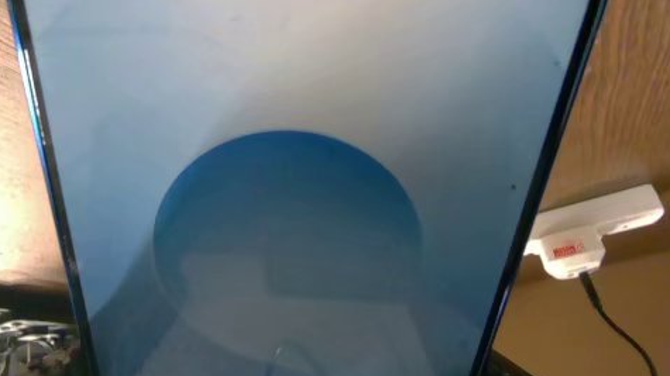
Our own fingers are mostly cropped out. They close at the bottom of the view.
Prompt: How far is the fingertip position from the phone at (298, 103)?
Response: Approx. 57 millimetres.

